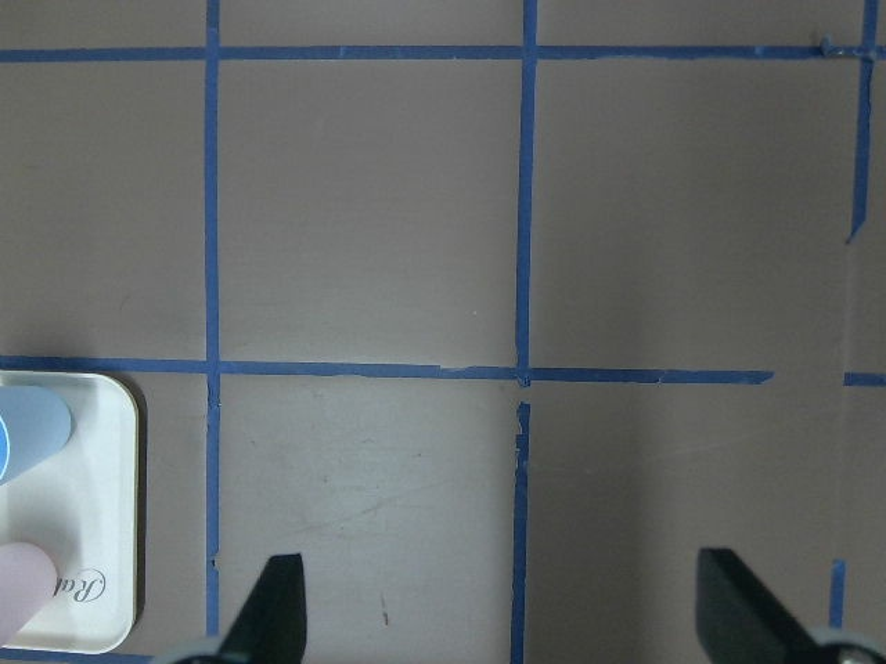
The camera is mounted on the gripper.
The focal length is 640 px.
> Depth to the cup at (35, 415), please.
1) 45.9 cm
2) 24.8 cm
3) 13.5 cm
1
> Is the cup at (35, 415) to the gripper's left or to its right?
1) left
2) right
1
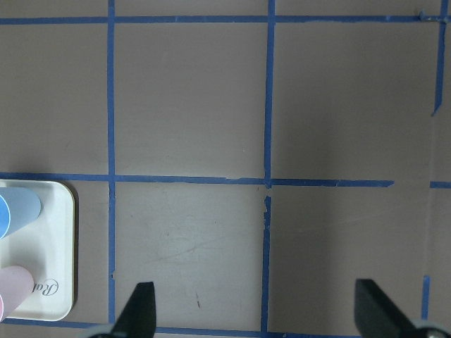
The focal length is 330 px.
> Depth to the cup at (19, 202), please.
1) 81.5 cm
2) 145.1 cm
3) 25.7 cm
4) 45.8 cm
4
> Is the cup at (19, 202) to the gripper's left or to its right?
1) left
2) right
1
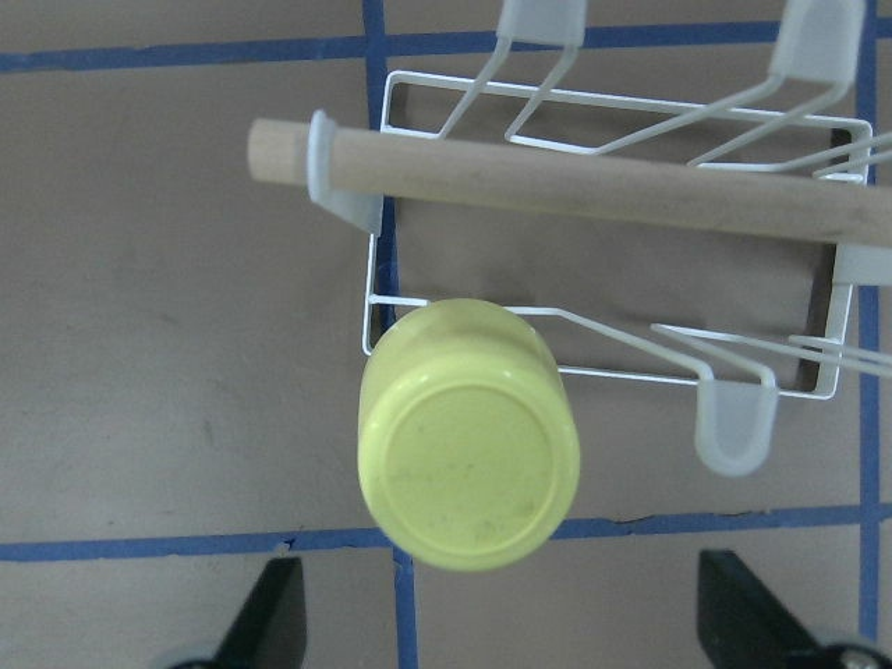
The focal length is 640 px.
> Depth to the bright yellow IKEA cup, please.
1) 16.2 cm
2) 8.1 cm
1
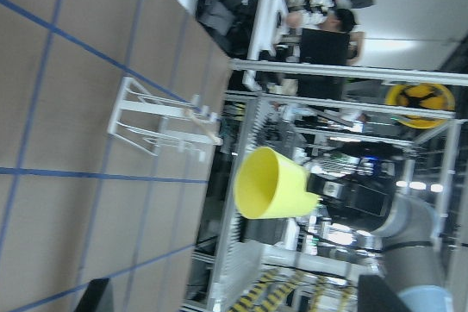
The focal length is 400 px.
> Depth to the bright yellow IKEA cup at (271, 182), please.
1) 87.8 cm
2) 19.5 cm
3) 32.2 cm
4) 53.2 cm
4
